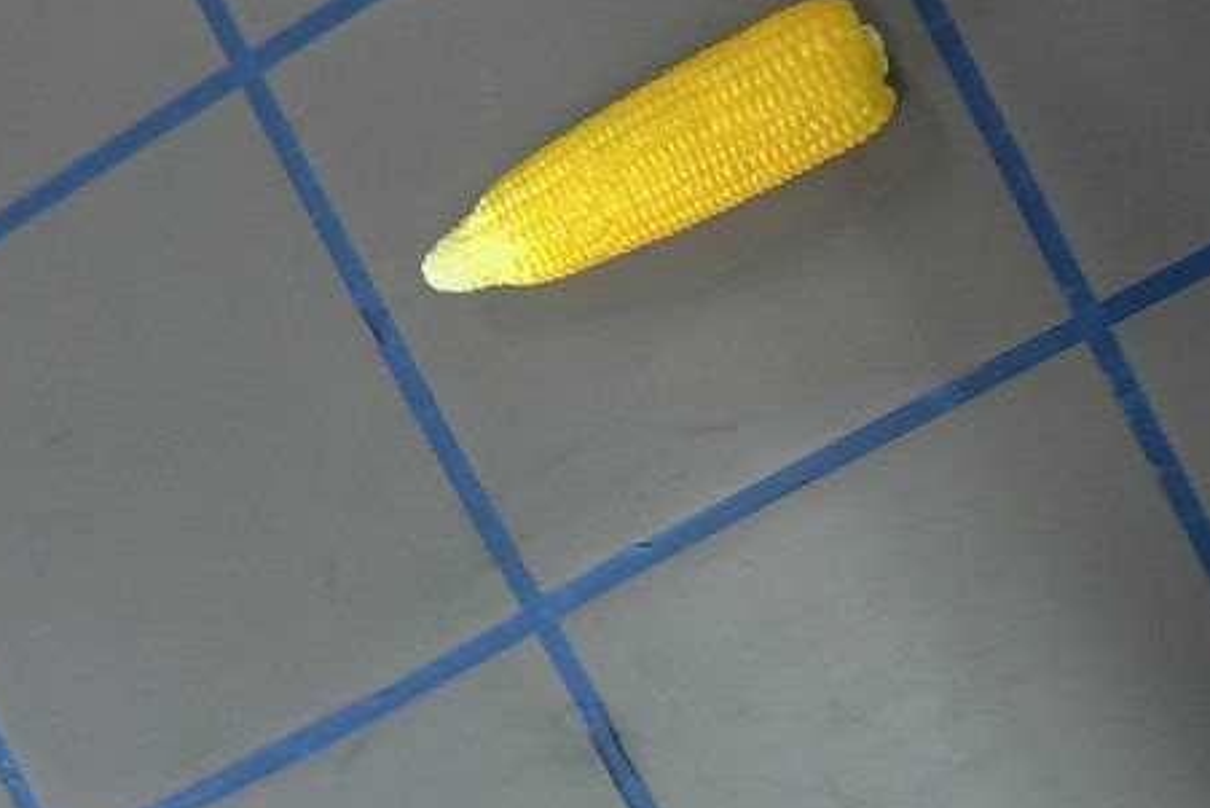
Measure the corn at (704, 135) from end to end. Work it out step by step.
Physical size ≈ 18.5 cm
Endpoints: (425, 275), (881, 47)
Size in pixels = √((881 − 425)² + (275 − 47)²) = 510 px
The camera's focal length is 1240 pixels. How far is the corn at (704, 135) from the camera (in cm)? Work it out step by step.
Distance from the camera = focal length × physical size ÷ size in pixels = 1240 × 18.5 ÷ 510 = 45.0 cm
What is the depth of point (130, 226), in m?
0.49
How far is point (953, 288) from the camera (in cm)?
46.2
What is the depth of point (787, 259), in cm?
46.8
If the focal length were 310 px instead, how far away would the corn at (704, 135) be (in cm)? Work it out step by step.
Distance from the camera = focal length × physical size ÷ size in pixels = 310 × 18.5 ÷ 510 = 11.2 cm
